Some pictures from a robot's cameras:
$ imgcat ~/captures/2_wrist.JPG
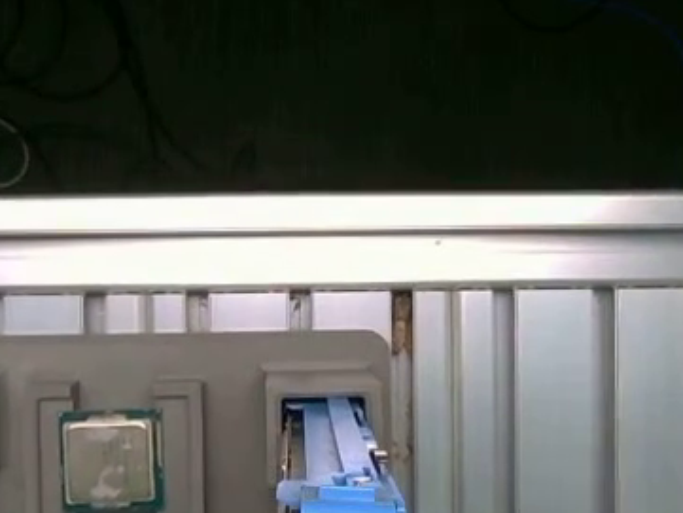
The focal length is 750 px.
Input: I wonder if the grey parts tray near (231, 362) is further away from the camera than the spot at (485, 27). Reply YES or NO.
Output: NO
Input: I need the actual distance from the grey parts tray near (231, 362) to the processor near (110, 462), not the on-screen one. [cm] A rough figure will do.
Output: 6
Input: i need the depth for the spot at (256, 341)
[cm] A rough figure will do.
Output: 29
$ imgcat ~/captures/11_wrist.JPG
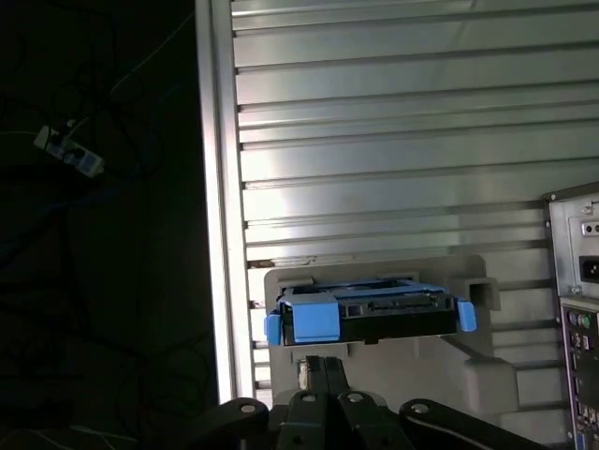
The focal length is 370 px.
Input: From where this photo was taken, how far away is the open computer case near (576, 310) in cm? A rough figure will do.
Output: 34
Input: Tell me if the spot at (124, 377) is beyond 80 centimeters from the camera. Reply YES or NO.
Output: YES
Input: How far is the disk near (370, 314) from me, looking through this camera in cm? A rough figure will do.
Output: 21
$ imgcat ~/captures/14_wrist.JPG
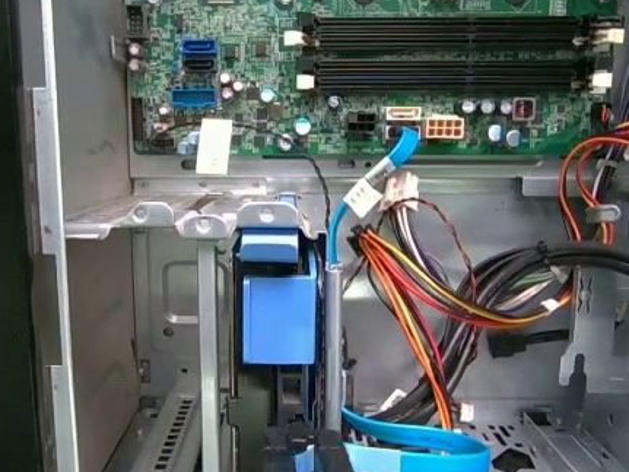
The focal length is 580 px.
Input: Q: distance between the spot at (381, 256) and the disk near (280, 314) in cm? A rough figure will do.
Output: 10
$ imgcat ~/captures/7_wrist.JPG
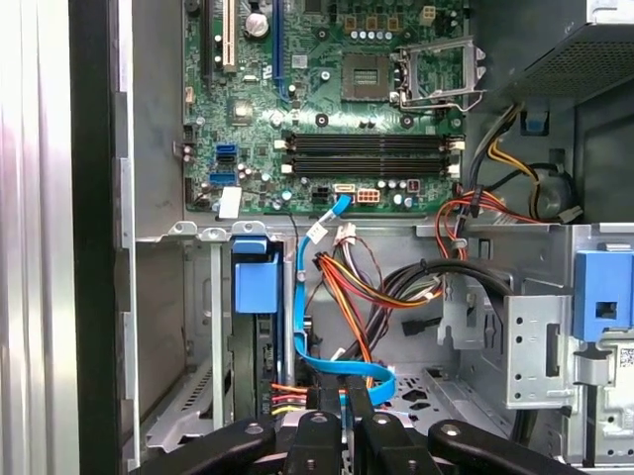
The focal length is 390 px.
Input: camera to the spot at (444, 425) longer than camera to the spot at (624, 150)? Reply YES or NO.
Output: NO
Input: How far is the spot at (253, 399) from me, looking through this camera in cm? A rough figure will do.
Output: 21
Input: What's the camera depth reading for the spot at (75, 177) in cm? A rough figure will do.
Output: 19
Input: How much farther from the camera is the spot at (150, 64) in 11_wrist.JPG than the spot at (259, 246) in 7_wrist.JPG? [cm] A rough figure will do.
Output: 105
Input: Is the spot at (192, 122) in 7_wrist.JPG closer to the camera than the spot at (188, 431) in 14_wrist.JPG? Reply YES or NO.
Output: NO
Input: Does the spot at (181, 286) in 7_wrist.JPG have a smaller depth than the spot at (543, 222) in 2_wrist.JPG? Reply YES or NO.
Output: NO
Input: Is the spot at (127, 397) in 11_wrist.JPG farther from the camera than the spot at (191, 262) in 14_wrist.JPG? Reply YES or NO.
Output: YES
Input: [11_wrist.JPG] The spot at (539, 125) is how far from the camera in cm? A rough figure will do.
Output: 38
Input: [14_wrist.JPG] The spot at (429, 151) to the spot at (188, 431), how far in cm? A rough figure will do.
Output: 19
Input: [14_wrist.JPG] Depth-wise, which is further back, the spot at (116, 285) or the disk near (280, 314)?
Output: spot at (116, 285)
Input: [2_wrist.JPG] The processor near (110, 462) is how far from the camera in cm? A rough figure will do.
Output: 27
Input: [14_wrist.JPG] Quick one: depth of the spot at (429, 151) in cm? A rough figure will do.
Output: 31
